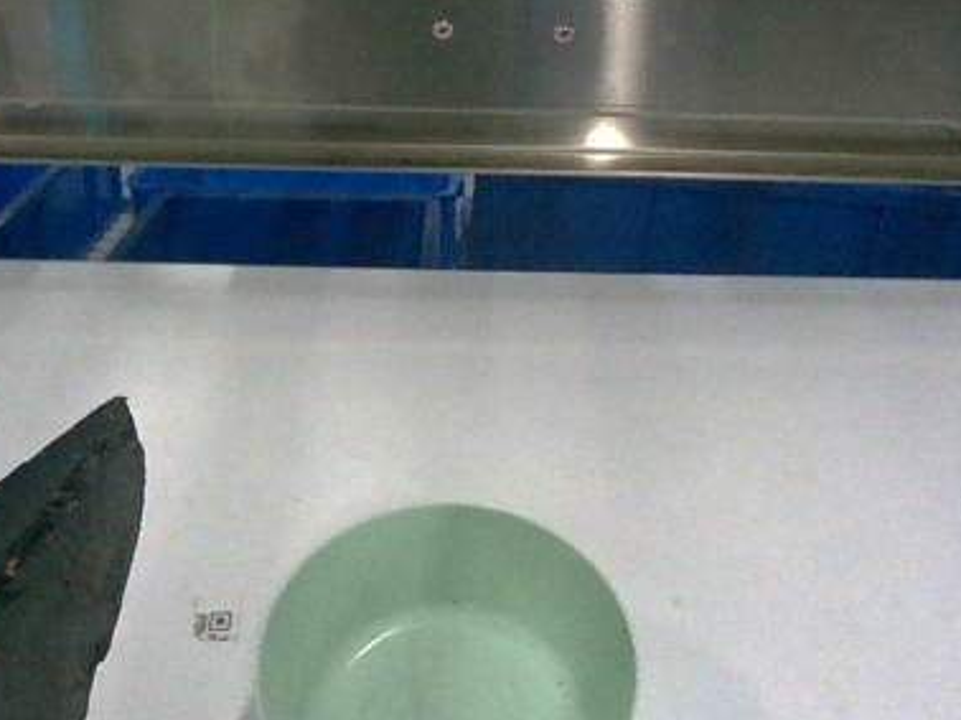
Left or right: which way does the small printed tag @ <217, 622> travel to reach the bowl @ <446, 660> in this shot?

Right.

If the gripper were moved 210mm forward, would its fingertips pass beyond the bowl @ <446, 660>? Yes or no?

Yes.

